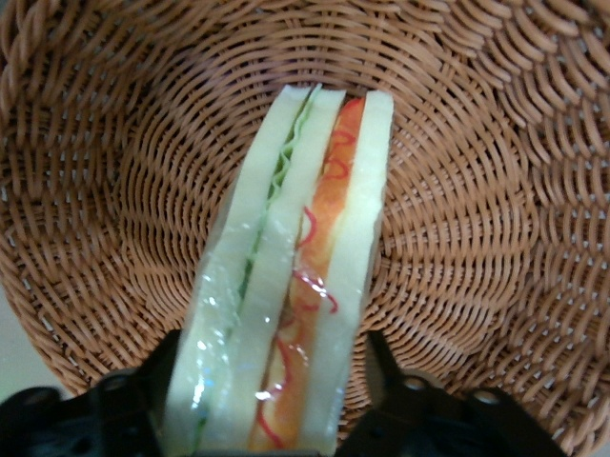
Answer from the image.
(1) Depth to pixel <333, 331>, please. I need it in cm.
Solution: ~10.4 cm
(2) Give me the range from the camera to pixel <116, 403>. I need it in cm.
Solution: ~9.2 cm
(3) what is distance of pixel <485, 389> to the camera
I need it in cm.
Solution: ~10.4 cm
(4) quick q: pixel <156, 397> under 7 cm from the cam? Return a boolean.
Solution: False
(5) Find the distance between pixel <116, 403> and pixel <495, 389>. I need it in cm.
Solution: ~10.1 cm
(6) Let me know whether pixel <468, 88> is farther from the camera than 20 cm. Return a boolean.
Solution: False
